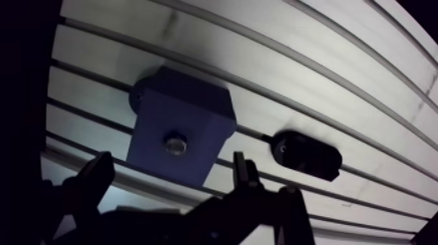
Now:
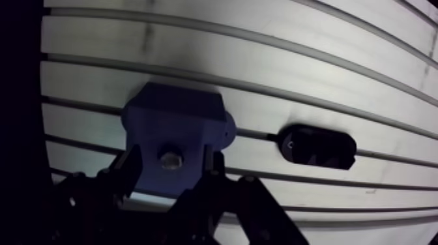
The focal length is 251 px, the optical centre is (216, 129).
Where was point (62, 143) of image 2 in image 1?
[63, 108]
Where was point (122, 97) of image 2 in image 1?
[133, 75]
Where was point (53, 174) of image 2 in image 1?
[47, 137]
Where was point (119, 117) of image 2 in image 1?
[127, 94]
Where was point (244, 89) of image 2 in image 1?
[250, 89]
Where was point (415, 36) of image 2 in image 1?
[416, 72]
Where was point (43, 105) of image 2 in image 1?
[51, 67]
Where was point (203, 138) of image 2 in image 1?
[209, 130]
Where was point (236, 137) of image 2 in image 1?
[234, 132]
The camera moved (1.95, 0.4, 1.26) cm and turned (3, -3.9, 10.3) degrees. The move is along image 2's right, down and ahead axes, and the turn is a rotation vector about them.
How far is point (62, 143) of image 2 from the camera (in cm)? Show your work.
Match in image 1: (63, 108)
Lens distortion: too large to triangulate
Depth by eye ≈ 26.2 cm
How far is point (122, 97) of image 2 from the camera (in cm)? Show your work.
Match in image 1: (133, 75)
Lens distortion: too large to triangulate
Depth by eye ≈ 24.3 cm
